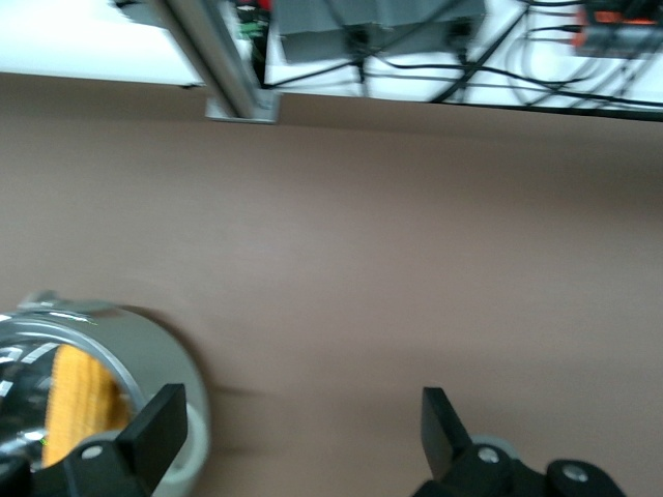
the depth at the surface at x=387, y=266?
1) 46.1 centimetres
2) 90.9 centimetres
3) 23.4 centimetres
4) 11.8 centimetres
1) 46.1 centimetres
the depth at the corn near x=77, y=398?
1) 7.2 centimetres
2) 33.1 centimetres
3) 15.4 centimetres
2) 33.1 centimetres
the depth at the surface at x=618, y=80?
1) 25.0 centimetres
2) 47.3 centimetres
2) 47.3 centimetres
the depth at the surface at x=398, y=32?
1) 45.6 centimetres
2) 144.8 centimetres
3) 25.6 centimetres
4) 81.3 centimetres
1) 45.6 centimetres
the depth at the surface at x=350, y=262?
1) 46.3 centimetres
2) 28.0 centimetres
1) 46.3 centimetres
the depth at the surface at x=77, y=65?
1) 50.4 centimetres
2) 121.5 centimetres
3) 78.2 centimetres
1) 50.4 centimetres
